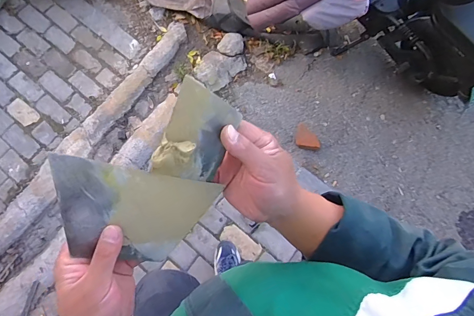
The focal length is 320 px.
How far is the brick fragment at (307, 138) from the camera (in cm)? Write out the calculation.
Edge pixels: (297, 126), (319, 148)
True span ≈ 15.2 cm
Span in pixels = √((319 − 297)² + (148 − 126)²) = 31 px
Depth = focal length × true span / span in pixels = 320 × 15.2 / 31 = 156.9 cm
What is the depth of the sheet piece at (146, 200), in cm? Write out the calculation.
Edge pixels: (48, 157), (222, 191)
True span ≈ 18.8 cm
Span in pixels = √((222 − 48)² + (191 − 157)²) = 177 px
Depth = focal length × true span / span in pixels = 320 × 18.8 / 177 = 34.0 cm
